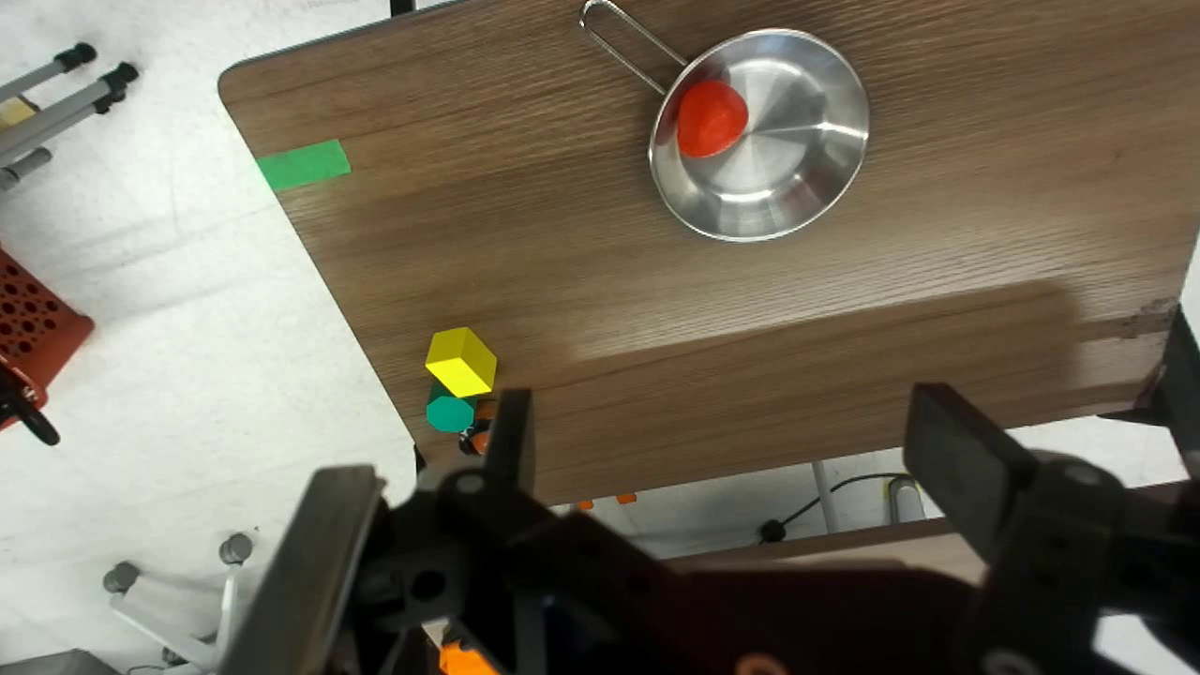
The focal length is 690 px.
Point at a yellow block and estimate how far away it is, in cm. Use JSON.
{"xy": [460, 362], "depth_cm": 51.0}
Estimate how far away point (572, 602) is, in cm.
8.4
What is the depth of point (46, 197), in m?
1.148
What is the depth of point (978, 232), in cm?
48.7
